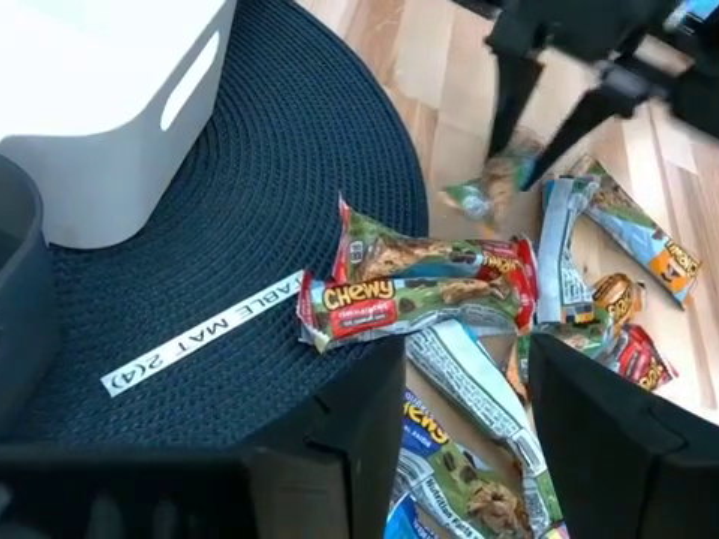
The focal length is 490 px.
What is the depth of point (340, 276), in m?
0.228
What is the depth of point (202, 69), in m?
0.214
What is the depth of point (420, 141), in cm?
33.0
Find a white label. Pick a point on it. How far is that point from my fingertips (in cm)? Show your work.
Where the fingertips would meet: at (470, 359), depth ≈ 11.0 cm
White label: at (207, 333), depth ≈ 21.2 cm
Ahead = object depth − fingertip depth = 21.2 − 11.0 = 10.2 cm
Right of the fingertips ≈ -10.6 cm
Down from the fingertips ≈ 0.7 cm
Straight-line distance = √(ahead² + right² + down²) = √(10.2² + (-10.6)² + 0.7²) = 14.7 cm
